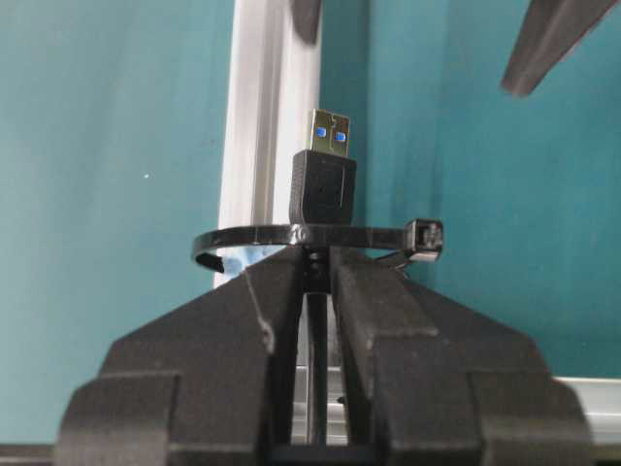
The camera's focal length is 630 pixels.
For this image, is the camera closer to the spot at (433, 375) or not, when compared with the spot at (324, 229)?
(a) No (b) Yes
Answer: (b) Yes
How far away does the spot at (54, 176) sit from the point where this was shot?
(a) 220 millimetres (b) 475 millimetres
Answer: (a) 220 millimetres
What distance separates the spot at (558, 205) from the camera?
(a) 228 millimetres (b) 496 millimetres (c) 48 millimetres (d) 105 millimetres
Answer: (a) 228 millimetres
